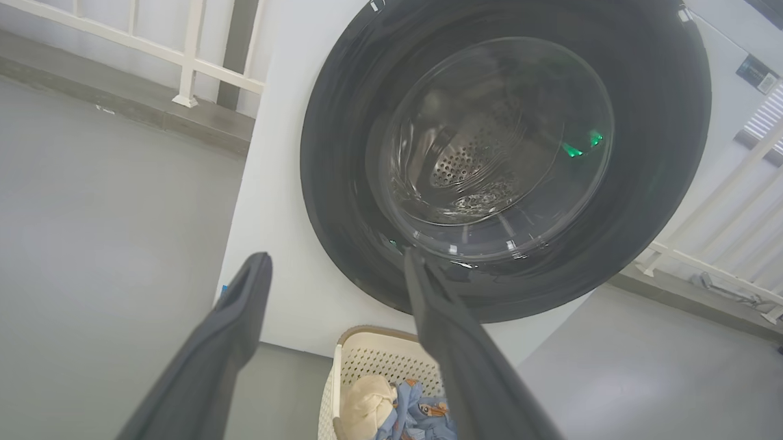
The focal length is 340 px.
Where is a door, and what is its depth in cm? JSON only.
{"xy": [348, 97], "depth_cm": 37.5}
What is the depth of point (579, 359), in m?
0.987
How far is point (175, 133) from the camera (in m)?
1.207
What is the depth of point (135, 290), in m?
0.636
